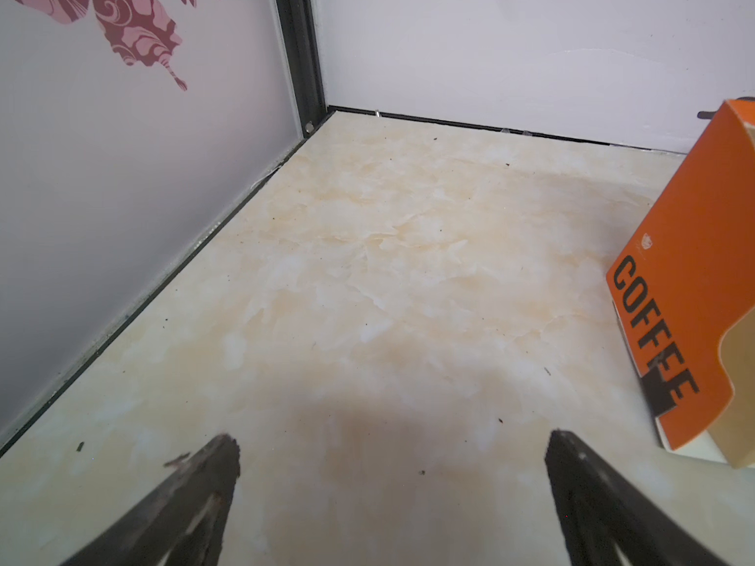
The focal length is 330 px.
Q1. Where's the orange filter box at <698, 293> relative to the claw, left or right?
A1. right

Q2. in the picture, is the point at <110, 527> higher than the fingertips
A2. no

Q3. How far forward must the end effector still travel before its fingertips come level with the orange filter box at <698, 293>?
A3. 68 millimetres

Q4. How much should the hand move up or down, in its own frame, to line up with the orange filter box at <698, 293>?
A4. 9 millimetres up

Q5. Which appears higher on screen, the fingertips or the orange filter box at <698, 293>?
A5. the orange filter box at <698, 293>

